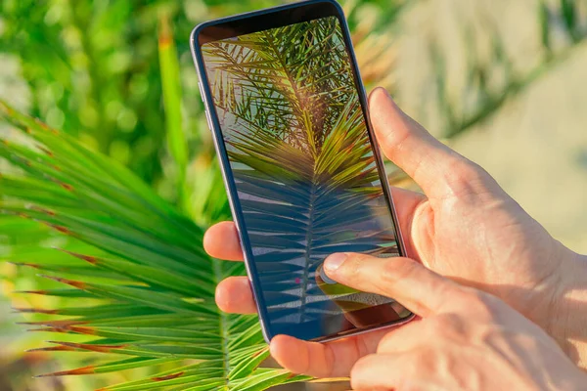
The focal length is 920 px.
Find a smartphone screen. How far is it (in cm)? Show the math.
Location: (300, 174)
Opposite edges: (274, 27), (336, 332)
Apparent size = √((336 - 274)² + (332 - 27)²) = 311 px
Actual size ≈ 13.7 cm
Distance from the camera = focal length × actual size / apparent size = 920 × 13.7 / 311 = 40.5 cm
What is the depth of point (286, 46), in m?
0.409
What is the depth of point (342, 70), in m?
0.417
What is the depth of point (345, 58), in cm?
41.7
